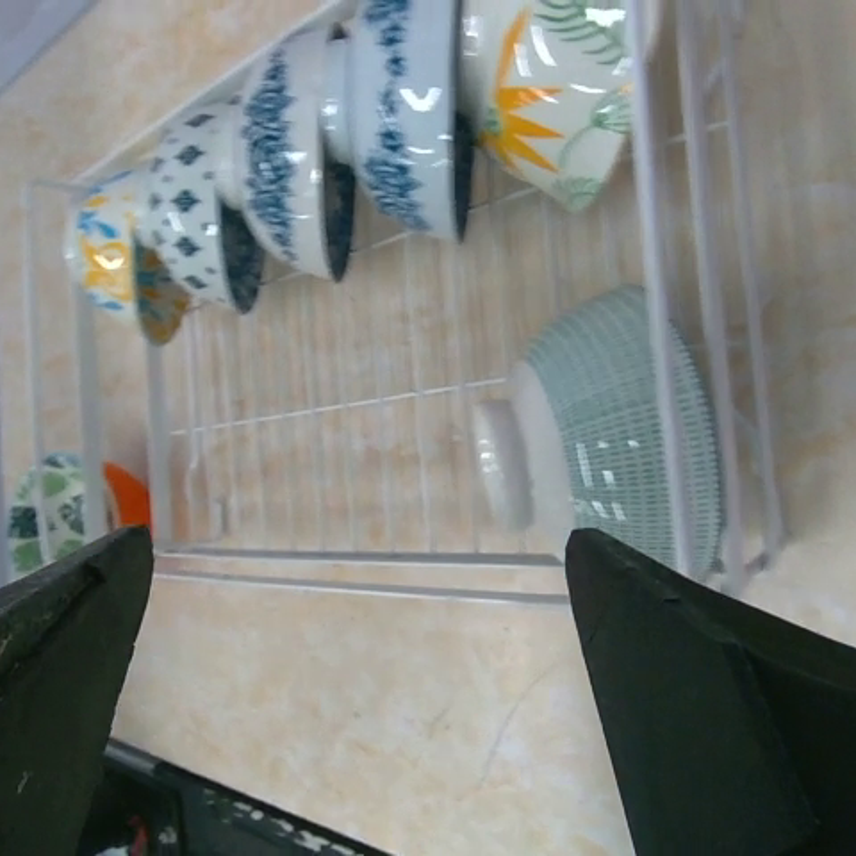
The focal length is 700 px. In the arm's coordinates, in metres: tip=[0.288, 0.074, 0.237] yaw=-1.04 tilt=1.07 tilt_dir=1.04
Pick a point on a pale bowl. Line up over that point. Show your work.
Pale bowl: pixel (619, 437)
Where the gripper would land: (564, 499)
Offset right in the image ≈ 0.018 m
Offset up in the image ≈ 0.019 m
Image right, in the arm's axes = (cos(yaw), sin(yaw)) = (cos(-1.04), sin(-1.04)) = (0.506, -0.862)
Image up, in the arm's axes = (-sin(yaw), cos(yaw)) = (0.862, 0.506)
Move = offset right × image right + offset up × image up = 0.018 × (0.506, -0.862) + 0.019 × (0.862, 0.506) = (0.025, -0.006) m
New position = tip + move = (0.288, 0.074) + (0.025, -0.006) = (0.313, 0.068) m
Distance to move = √(0.025² + (-0.006)²) = 0.026 m
Lined up before the move (within 0.02 m)? 0.026 ≥ 0.02, so no
